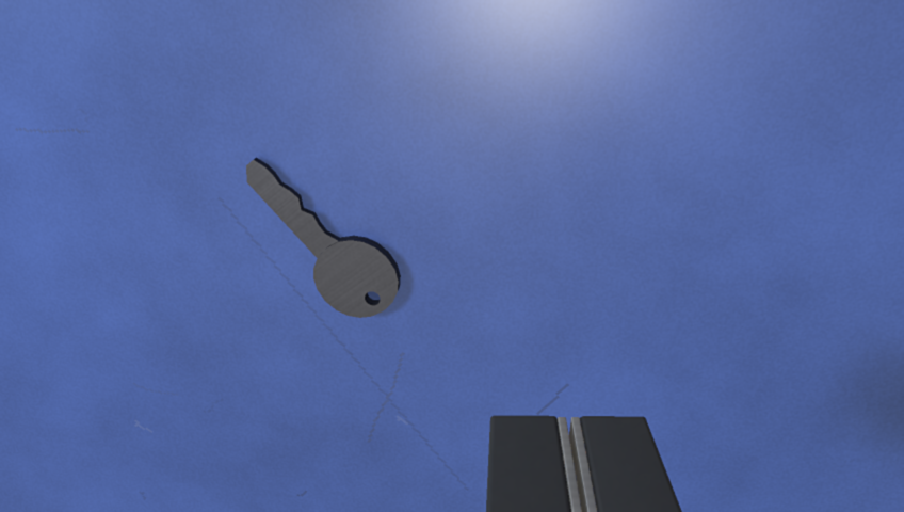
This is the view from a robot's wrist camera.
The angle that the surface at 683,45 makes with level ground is 0 degrees.
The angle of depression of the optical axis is 62 degrees.
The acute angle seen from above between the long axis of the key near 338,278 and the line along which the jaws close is 59 degrees.
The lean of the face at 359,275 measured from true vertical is 90 degrees.
